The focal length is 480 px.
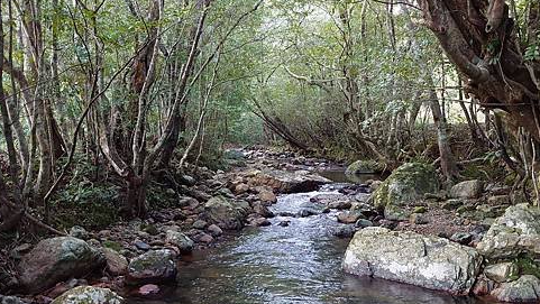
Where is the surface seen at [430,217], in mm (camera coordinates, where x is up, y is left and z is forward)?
(-1396, -3445, 10215)

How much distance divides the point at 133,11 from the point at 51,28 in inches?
108

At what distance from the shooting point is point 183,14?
8.42 m

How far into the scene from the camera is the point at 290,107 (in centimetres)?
2730

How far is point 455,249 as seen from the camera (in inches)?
263

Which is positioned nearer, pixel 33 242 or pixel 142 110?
pixel 33 242

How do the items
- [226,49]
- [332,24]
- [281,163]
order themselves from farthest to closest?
1. [281,163]
2. [332,24]
3. [226,49]

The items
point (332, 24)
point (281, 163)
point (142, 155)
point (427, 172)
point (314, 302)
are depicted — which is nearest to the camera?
point (314, 302)

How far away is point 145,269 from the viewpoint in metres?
6.86

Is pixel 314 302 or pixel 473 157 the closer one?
pixel 314 302

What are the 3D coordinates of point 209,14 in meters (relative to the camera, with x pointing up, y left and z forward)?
(3.33, 1.46, 11.58)

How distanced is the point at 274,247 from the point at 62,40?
17.6ft

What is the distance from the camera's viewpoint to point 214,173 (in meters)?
18.5

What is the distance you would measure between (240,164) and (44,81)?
15.6 metres

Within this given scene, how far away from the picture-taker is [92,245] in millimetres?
7560

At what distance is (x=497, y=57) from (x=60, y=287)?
665cm

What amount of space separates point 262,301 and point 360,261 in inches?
68.3

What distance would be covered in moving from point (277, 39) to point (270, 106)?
9335mm

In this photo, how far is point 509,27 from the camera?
684 centimetres

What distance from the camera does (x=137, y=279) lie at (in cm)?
676

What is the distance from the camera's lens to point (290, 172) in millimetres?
18780

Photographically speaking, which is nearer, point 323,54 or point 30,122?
point 30,122

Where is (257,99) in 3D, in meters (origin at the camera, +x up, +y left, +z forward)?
(3.00, 0.69, 27.29)
